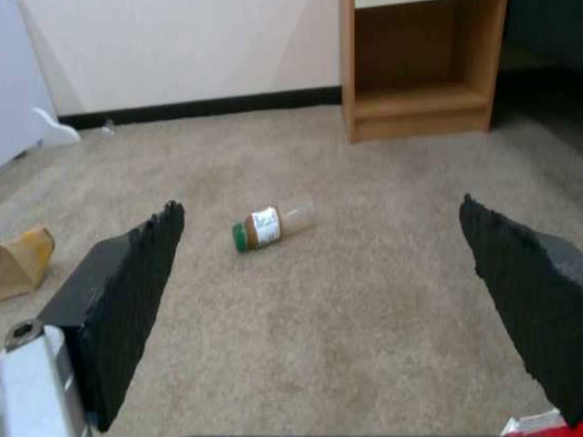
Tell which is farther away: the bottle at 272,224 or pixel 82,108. Probably pixel 82,108.
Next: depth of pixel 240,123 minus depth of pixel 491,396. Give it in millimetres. It's 797 millimeters farther away.
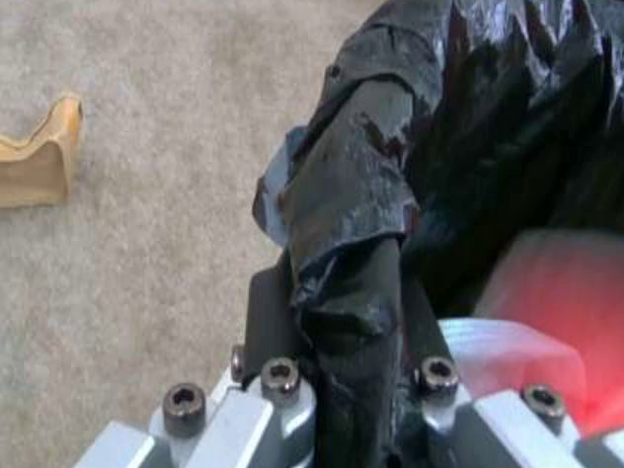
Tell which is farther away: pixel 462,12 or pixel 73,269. Probably pixel 73,269.
